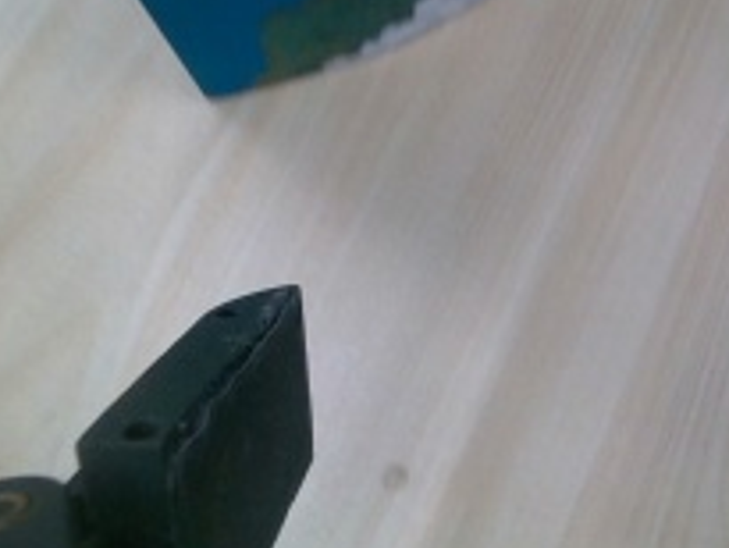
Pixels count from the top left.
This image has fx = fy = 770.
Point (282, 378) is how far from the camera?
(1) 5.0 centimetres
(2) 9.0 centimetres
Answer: (2)
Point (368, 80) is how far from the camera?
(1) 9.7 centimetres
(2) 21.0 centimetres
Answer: (2)
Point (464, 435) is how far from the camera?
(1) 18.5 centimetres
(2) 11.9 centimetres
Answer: (1)
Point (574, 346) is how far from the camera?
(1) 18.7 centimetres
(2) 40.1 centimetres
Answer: (1)
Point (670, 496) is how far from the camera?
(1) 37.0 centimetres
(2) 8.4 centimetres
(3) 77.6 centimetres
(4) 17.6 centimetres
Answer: (4)
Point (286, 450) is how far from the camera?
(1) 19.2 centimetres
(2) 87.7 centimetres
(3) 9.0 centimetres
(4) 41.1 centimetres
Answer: (3)
